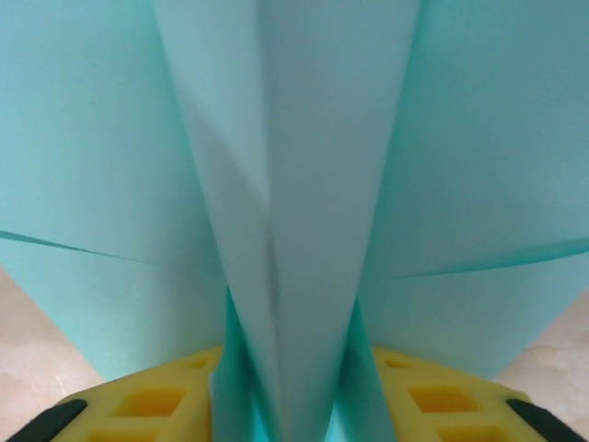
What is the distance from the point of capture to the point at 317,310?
0.07 meters

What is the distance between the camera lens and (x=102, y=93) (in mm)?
75

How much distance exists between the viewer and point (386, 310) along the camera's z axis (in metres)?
0.09

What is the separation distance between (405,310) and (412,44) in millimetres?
58

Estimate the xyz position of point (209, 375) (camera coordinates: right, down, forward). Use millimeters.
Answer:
(-17, 30, 72)

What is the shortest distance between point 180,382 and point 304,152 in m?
0.05

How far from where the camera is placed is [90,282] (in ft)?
0.28

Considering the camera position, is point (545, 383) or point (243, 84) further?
point (545, 383)

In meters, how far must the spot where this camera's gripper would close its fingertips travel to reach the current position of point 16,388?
0.08

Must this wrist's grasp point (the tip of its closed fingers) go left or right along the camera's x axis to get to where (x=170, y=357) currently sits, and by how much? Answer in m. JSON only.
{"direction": "left", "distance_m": 0.032}

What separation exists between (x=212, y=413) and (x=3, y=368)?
6.5cm

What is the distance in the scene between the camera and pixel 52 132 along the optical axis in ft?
0.25

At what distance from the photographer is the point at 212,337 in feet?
0.29

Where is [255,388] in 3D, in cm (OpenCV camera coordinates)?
(-0.9, 3.9, 8.7)

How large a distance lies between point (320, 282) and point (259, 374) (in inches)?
1.02

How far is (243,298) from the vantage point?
77 millimetres

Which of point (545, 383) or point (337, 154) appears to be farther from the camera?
point (545, 383)

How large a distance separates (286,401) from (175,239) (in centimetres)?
4.4

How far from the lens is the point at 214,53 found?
63 millimetres

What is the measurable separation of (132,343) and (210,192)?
45 mm

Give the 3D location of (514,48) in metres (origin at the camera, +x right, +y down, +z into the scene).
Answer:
(0.044, -0.035, 0.072)

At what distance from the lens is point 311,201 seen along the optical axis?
0.07 m

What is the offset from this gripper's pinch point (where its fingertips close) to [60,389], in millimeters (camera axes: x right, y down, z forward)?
(-63, 9, 2)
